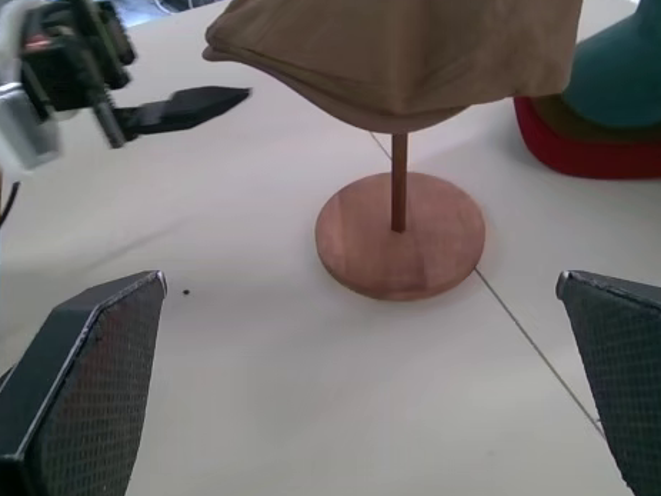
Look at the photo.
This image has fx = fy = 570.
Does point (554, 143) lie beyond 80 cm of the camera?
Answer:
nope
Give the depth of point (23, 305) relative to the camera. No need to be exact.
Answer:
45 cm
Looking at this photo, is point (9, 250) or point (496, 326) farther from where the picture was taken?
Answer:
point (9, 250)
